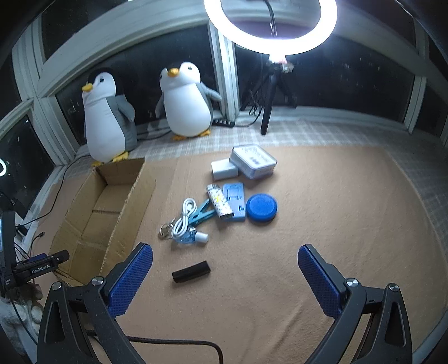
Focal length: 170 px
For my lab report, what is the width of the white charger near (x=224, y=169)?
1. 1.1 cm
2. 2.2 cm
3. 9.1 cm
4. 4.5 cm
4. 4.5 cm
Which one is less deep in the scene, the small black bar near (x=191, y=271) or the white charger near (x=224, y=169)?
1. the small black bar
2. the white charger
1. the small black bar
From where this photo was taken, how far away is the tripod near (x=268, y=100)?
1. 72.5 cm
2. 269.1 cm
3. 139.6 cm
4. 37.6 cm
4. 37.6 cm
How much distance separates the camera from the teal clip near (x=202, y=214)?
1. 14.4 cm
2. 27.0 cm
2. 27.0 cm
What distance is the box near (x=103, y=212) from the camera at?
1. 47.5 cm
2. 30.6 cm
2. 30.6 cm
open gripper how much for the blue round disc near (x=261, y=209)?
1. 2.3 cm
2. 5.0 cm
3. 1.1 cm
2. 5.0 cm
